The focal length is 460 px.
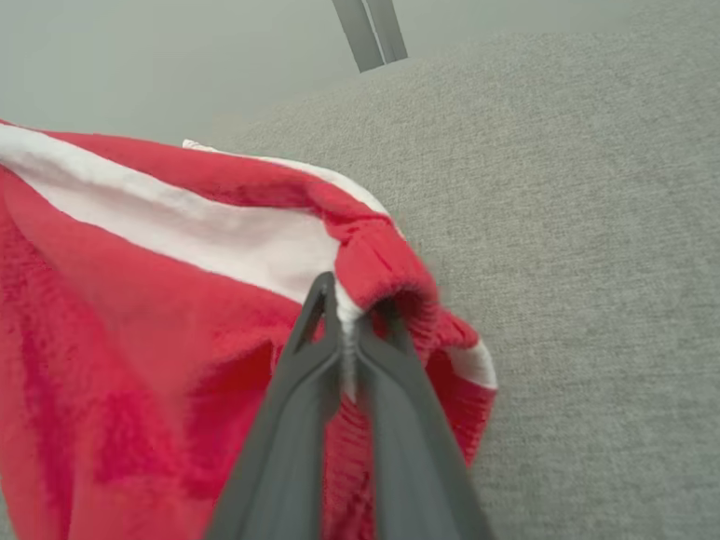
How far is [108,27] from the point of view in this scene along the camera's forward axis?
663mm

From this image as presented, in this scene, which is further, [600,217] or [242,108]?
[242,108]

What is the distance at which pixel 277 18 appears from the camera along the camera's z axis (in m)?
0.633

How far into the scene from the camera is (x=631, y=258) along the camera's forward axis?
6.14 inches

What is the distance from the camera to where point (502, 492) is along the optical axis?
12.6 centimetres

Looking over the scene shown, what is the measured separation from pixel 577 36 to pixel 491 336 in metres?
0.217

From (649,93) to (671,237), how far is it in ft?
0.300

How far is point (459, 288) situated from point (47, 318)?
0.175 meters

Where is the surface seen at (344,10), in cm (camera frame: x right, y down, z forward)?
(-2.2, -36.1, 61.8)

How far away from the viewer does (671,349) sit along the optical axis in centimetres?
13.4

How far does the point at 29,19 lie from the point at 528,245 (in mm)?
861

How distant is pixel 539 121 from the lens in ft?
0.721

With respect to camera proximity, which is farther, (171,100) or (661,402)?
(171,100)

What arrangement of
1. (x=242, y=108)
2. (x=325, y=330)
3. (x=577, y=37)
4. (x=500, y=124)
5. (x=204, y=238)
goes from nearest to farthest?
1. (x=325, y=330)
2. (x=204, y=238)
3. (x=500, y=124)
4. (x=577, y=37)
5. (x=242, y=108)

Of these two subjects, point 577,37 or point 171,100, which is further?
point 171,100

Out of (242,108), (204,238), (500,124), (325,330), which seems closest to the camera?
(325,330)

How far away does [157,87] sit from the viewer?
28.80 inches

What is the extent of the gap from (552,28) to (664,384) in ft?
0.831

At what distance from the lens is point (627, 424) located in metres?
0.126

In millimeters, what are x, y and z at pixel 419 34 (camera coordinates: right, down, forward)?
(83, -327, 625)

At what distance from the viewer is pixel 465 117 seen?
24.6cm

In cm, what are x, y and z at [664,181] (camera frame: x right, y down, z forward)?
(11.1, -3.3, 17.2)

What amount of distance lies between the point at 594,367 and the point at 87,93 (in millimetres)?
889
